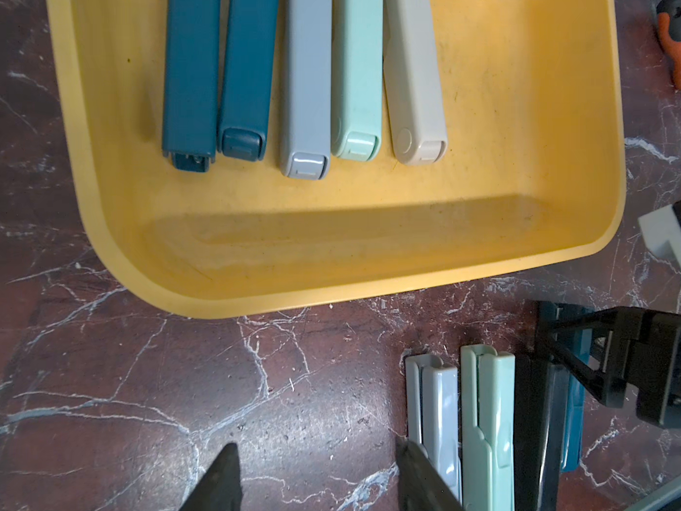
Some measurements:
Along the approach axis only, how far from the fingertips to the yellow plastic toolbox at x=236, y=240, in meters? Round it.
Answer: 0.14
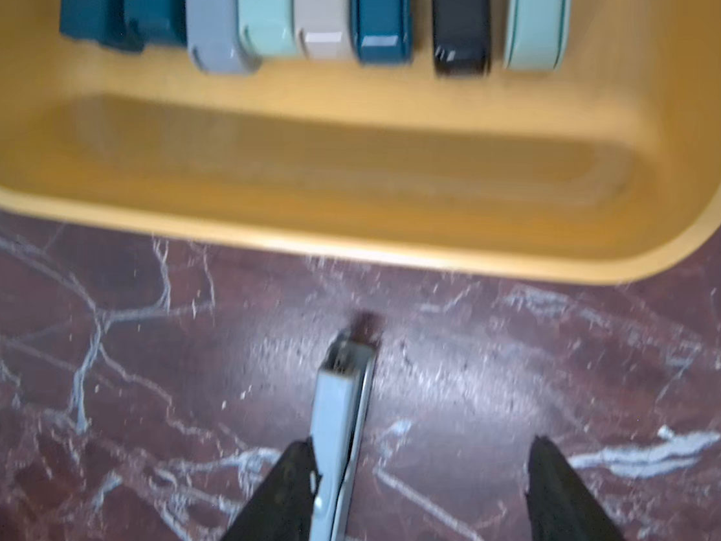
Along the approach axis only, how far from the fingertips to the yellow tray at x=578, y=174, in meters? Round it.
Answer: 0.15
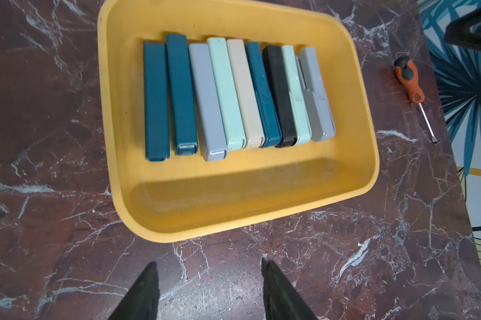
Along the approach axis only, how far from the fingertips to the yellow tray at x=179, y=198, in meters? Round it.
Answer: 0.15
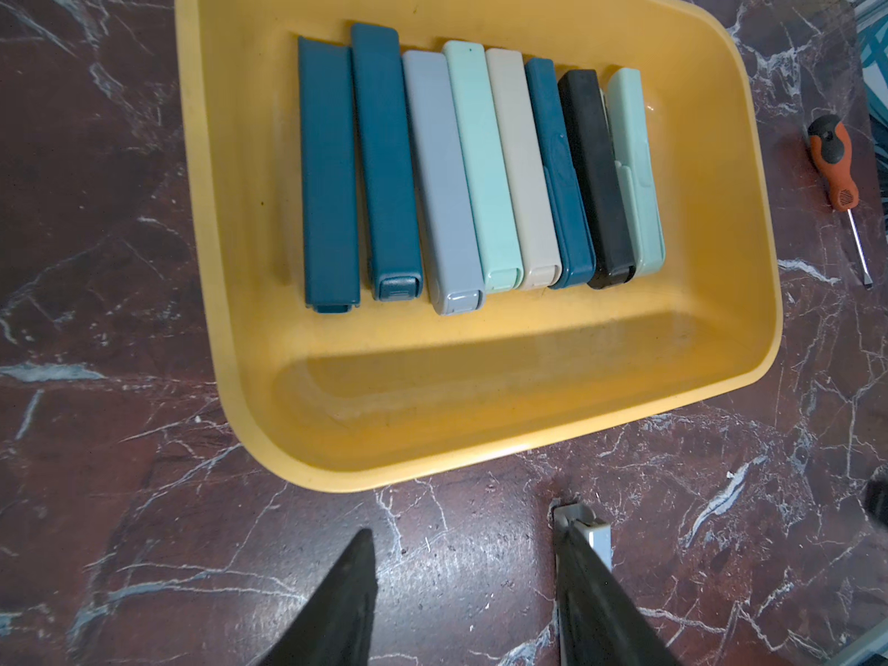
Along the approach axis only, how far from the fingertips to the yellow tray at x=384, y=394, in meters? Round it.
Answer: 0.12
